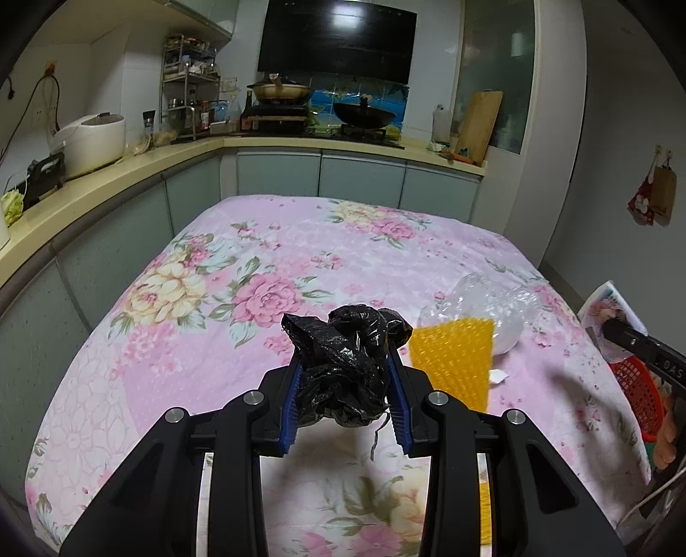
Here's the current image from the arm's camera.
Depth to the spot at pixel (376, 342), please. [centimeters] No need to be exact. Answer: 11 centimeters.
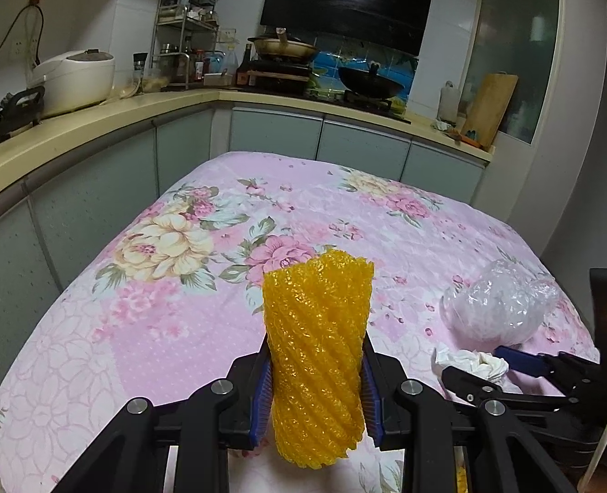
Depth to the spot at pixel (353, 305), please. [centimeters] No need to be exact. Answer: 9 centimeters.
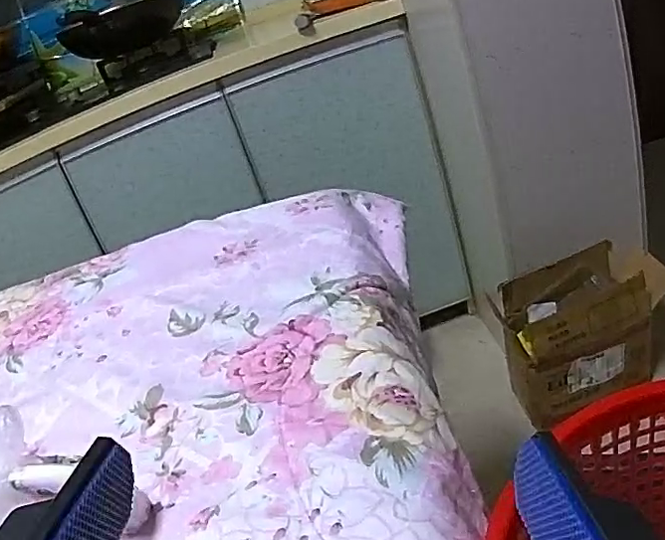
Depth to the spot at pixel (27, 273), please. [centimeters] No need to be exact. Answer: 123 centimeters.
